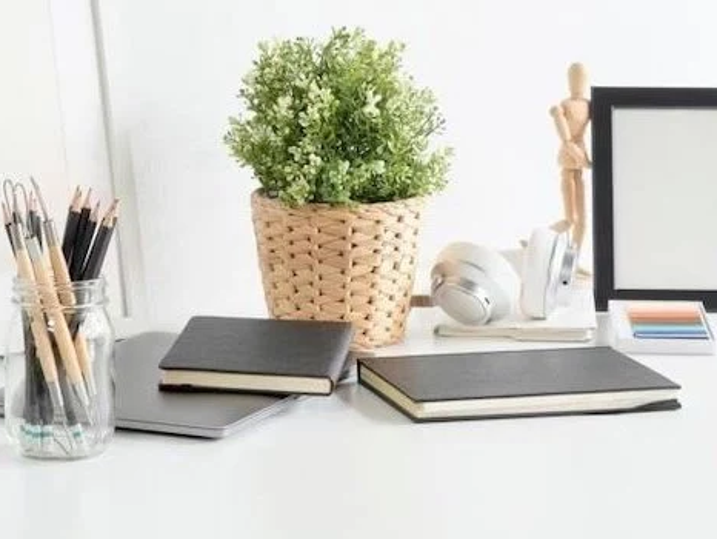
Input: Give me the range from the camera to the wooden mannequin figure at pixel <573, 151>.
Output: 7.2 feet.
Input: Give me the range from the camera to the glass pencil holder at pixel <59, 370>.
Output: 5.8 feet.
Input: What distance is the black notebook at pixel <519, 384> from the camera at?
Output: 6.1 feet.
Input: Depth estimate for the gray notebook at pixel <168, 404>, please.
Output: 6.1 feet.
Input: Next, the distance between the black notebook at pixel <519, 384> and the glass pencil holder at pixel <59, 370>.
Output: 1.2 feet.
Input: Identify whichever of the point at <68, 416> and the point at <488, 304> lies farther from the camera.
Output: The point at <488, 304>.
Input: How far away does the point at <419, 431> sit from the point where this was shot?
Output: 5.9 feet.
